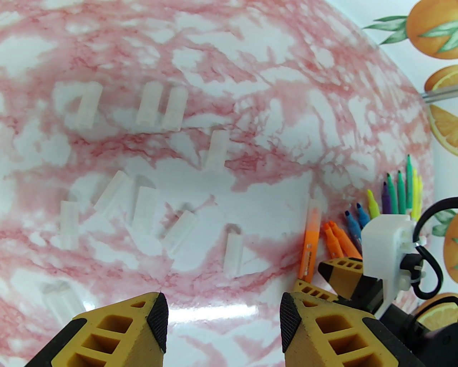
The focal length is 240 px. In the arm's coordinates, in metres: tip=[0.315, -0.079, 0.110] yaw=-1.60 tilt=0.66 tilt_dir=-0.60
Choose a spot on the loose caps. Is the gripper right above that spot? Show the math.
Loose caps: at (232, 250)
Where the gripper would land: (159, 249)
Offset right in the image ≈ 0.066 m
Offset up in the image ≈ -0.006 m
Image right, in the arm's axes = (cos(yaw), sin(yaw)) = (cos(-1.60), sin(-1.60)) = (-0.029, -1.000)
Image up, in the arm's axes = (-sin(yaw), cos(yaw)) = (1.000, -0.029)
Move = offset right · image right + offset up · image up = 0.066 · (-0.029, -1.000) + (-0.006) · (1.000, -0.029) = (-0.008, -0.066) m
Target = tip + move = (0.315, -0.079) + (-0.008, -0.066) = (0.307, -0.145) m
Distance to move = √((-0.008)² + (-0.066)²) = 0.066 m
Lined up (within 0.02 m)? 0.066 ≥ 0.02, so no
